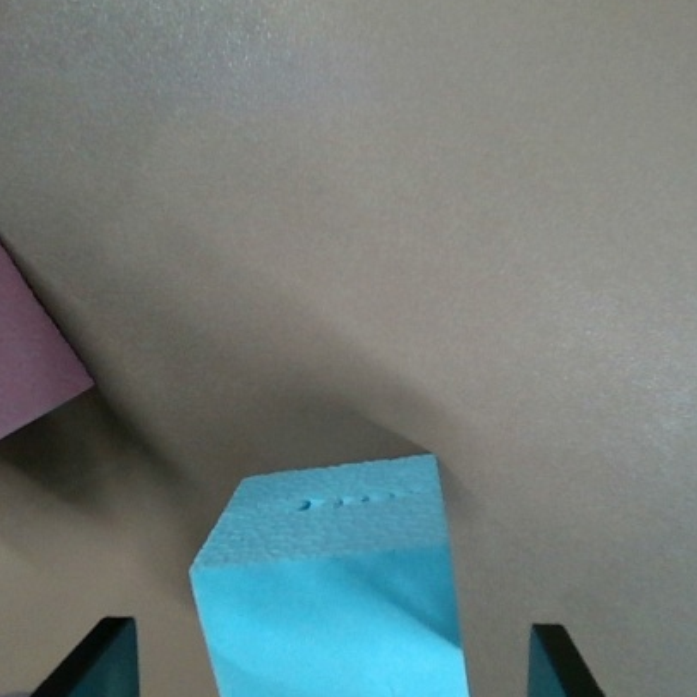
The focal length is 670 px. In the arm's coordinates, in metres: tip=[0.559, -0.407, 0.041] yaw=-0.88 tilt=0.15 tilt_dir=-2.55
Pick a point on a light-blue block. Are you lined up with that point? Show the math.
Light-blue block: at (337, 649)
Where the gripper would land: (334, 657)
Offset right in the image ≈ 0.002 m
Offset up in the image ≈ 0.009 m
Image right, in the arm's axes = (cos(yaw), sin(yaw)) = (cos(-0.88), sin(-0.88)) = (0.637, -0.771)
Image up, in the arm's axes = (-sin(yaw), cos(yaw)) = (0.771, 0.637)
Move = offset right · image right + offset up · image up = 0.002 · (0.637, -0.771) + 0.009 · (0.771, 0.637) = (0.008, 0.004) m
New position = tip + move = (0.559, -0.407) + (0.008, 0.004) = (0.567, -0.403) m
Distance to move = √(0.008² + 0.004²) = 0.009 m
Lined up (within 0.02 m)? 0.009 < 0.02, so yes
